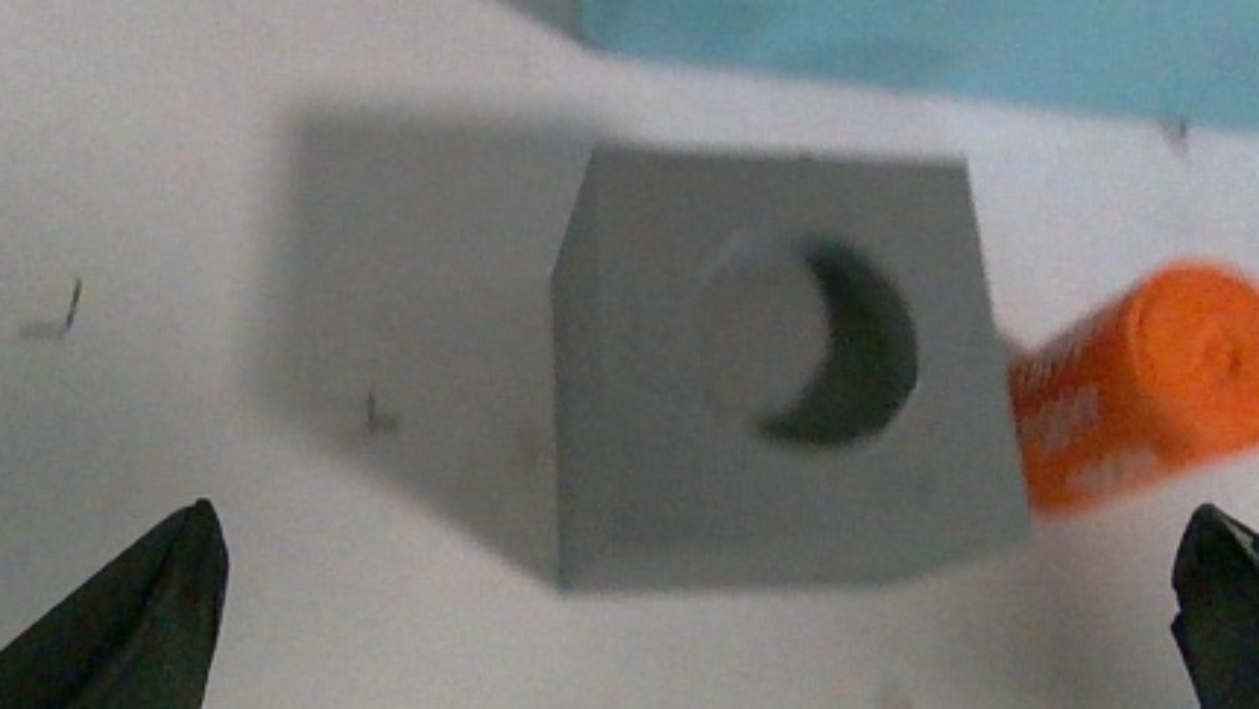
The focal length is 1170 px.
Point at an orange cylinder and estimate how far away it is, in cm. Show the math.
Location: (1187, 373)
Opposite edges: (1122, 299), (1184, 470)
Apparent size = sqrt((1184 - 1122)**2 + (470 - 299)**2) = 182 px
Physical size ~ 4.1 cm
Depth = focal length * physical size / apparent size = 1170 * 4.1 / 182 = 26.4 cm
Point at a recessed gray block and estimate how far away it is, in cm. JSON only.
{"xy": [783, 373], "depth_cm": 26.1}
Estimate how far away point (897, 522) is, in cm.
23.8
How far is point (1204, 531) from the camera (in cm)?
9.7
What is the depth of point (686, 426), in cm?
23.9
